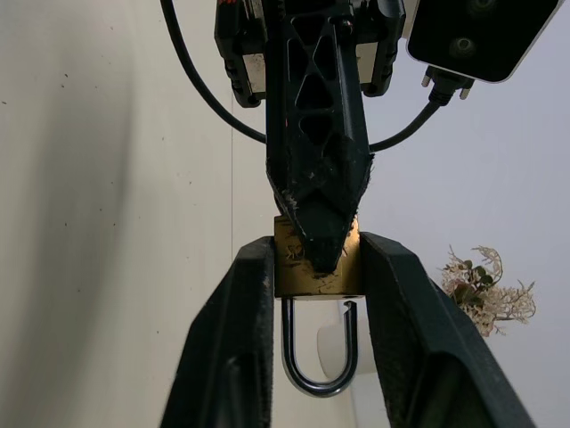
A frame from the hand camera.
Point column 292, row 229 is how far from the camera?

Estimated at 0.093 m.

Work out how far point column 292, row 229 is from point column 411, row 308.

Just about 0.038 m.

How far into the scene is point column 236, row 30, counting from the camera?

0.112 m.

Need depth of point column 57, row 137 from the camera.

Somewhere near 0.176 m.

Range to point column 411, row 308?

Approximately 0.064 m.

